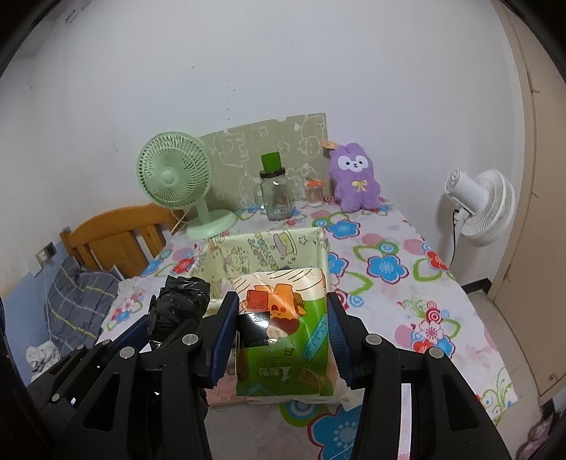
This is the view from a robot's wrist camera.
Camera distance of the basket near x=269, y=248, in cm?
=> 36.2
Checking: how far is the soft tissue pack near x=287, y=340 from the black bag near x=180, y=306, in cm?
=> 7.7
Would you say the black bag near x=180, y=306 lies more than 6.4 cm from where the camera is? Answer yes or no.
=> yes
